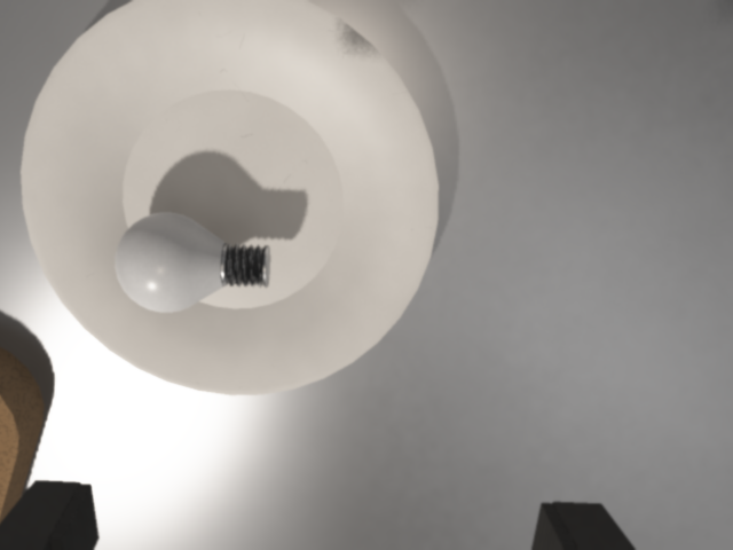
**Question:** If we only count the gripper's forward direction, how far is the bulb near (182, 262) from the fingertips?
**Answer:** 0.098 m

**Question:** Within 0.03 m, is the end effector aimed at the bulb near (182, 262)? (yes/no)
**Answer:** No

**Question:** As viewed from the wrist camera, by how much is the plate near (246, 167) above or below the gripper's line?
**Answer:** Up by 0.048 m

